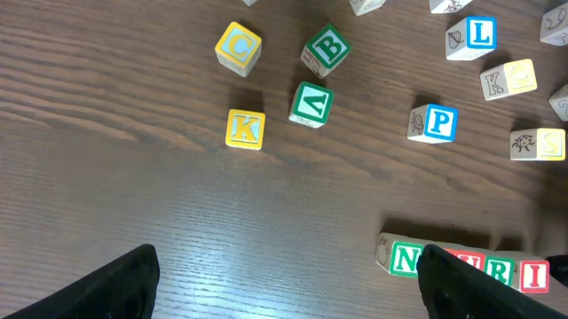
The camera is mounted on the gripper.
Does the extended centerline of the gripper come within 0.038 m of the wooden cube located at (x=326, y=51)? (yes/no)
No.
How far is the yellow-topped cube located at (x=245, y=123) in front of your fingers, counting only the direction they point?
0.158 m.
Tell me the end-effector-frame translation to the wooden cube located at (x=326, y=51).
Right: 0.035 m, then up: 0.046 m, then forward: 0.194 m.
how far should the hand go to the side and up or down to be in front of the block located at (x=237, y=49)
Left: 0.040 m, then up: 0.049 m.
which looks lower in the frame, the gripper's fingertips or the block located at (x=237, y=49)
The gripper's fingertips.
